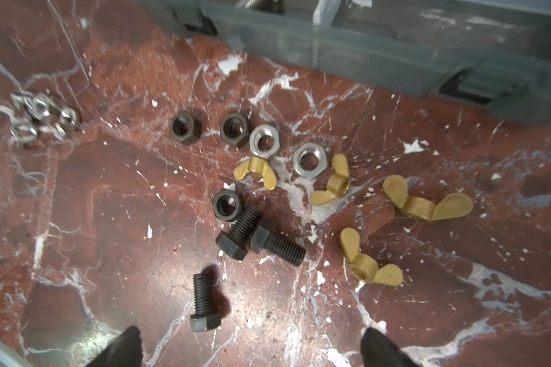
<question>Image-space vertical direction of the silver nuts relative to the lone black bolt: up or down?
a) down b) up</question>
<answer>b</answer>
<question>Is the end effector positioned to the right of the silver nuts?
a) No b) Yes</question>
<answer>a</answer>
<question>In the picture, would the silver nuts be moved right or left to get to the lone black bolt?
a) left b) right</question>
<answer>a</answer>
